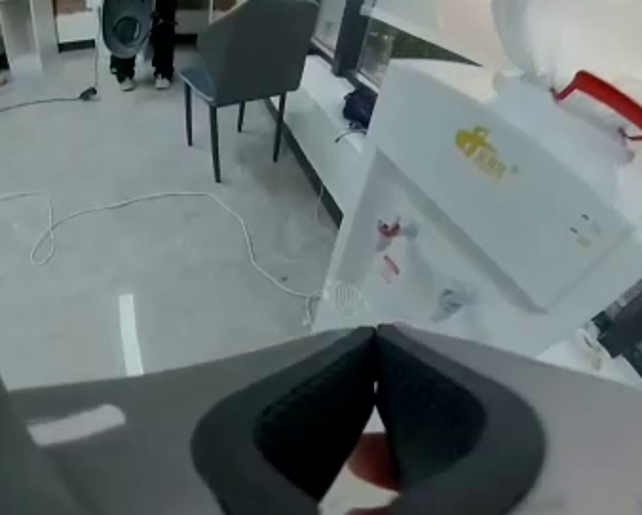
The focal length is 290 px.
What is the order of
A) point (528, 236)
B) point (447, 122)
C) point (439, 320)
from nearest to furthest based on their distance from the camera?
1. point (528, 236)
2. point (447, 122)
3. point (439, 320)

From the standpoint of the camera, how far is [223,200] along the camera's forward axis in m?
1.22

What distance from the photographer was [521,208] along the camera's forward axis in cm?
17.2

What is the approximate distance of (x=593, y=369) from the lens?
0.53m

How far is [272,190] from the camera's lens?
1292 mm

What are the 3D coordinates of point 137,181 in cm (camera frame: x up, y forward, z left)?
(29.9, 119.7, 83.7)

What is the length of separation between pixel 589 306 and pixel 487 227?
9.9 centimetres

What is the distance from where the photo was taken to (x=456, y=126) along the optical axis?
0.19 meters

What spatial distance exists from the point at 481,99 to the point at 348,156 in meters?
0.86

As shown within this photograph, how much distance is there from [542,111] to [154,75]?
2.28m

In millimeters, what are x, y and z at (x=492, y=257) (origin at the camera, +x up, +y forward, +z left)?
(-5, 213, -140)

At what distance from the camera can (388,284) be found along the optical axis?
42.9 cm

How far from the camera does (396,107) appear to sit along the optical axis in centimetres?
24.9

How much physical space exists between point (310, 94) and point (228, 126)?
625 mm

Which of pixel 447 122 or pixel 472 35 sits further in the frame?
pixel 472 35

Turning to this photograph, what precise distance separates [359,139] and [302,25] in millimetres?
455

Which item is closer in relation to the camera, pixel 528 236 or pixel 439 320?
pixel 528 236

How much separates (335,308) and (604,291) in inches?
16.56

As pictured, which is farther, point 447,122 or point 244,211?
point 244,211

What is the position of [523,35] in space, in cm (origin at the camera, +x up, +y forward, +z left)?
(18.5, 15.7, -17.1)

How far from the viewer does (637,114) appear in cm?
12.0

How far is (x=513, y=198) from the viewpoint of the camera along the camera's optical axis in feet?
0.57

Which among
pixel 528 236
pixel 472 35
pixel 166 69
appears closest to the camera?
pixel 528 236
